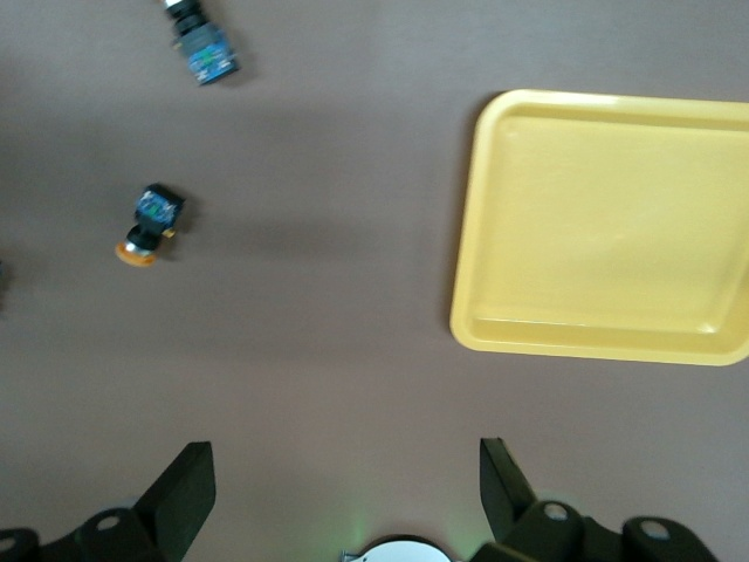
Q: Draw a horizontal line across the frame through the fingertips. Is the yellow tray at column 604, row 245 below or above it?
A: above
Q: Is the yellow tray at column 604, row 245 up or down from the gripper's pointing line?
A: up
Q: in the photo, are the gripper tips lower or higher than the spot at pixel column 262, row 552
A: higher
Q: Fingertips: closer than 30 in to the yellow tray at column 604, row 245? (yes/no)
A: yes
